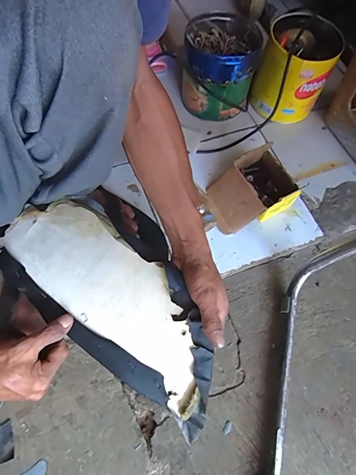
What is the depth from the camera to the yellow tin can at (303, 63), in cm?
69.9
